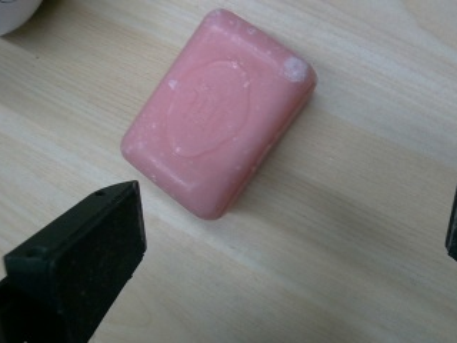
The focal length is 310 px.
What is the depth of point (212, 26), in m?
0.125
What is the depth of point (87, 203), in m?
0.075
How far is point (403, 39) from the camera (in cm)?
14.2
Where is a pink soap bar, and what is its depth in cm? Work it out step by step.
Position in the image: (219, 112)
Edges: (162, 189), (272, 38)
Span in pixels = √((272 - 162)² + (189 - 38)²) = 187 px
Real span ≈ 7.5 cm
Depth = focal length × real span / span in pixels = 310 × 7.5 / 187 = 12.4 cm
